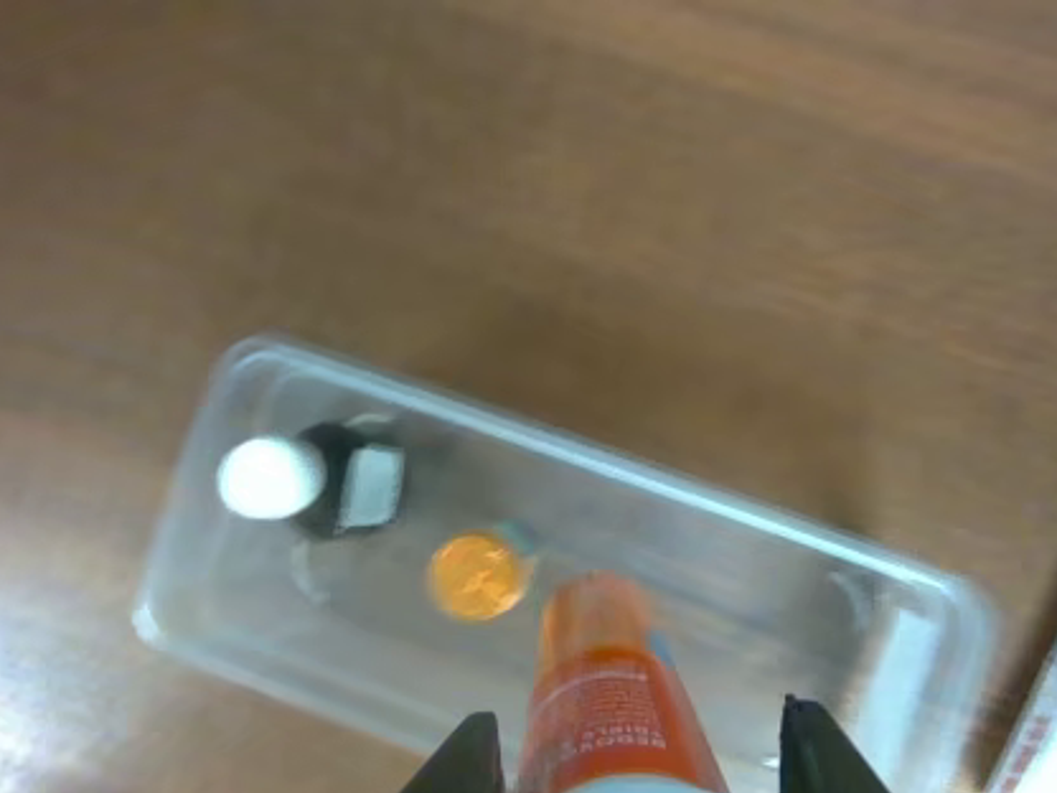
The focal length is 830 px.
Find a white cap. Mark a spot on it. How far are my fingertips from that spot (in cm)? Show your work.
Where the fingertips would meet: pixel (606, 758), depth: about 9.5 cm
White cap: pixel (273, 468), depth: about 30.9 cm
Ahead = object depth - fingertip depth = 30.9 - 9.5 = 21.4 cm
Right of the fingertips: about -12.5 cm
Down from the fingertips: about -3.0 cm
Straight-line distance = sqrt(ahead^2 + right^2 + down^2) = sqrt(21.4^2 + (-12.5)^2 + (-3.0)^2) = 25.0 cm
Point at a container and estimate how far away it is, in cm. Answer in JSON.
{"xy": [804, 613], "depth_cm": 41.0}
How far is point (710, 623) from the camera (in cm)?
41.2
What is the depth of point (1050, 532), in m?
0.406
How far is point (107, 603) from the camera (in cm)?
43.0
